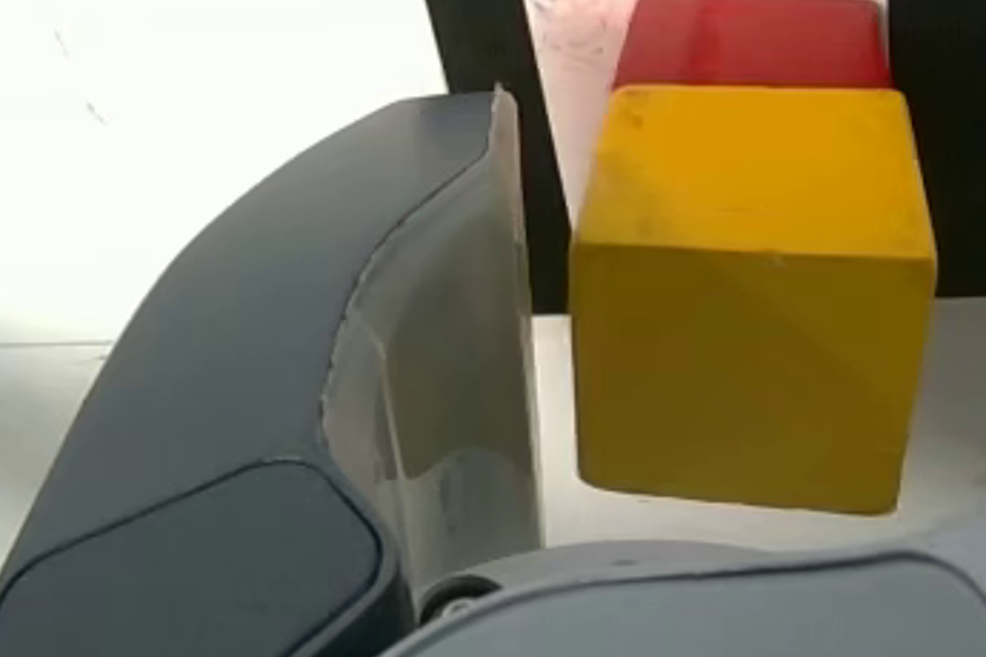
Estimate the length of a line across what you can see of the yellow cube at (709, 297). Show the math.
Real span ~ 4.0 cm
Endpoints: (572, 295), (929, 302)
Apparent span = sqrt((929 - 572)**2 + (302 - 295)**2) = 357 px
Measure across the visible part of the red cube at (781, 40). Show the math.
Real span ~ 3.9 cm
Endpoints: (627, 39), (882, 42)
Apparent span = sqrt((882 - 627)**2 + (42 - 39)**2) = 255 px
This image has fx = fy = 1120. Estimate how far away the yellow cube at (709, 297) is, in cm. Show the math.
Distance from the camera = focal length * real span / apparent span = 1120 * 4.0 / 357 = 12.5 cm
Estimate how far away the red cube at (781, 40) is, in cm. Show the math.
Distance from the camera = focal length * real span / apparent span = 1120 * 3.9 / 255 = 17.1 cm
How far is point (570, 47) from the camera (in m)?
0.201
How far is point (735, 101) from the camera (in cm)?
15.1
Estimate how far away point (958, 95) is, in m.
0.192
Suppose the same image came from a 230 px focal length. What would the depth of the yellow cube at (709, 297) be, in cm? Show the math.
Distance from the camera = focal length * real span / apparent span = 230 * 4.0 / 357 = 2.6 cm
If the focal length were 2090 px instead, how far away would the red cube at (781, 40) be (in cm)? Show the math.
Distance from the camera = focal length * real span / apparent span = 2090 * 3.9 / 255 = 32.0 cm
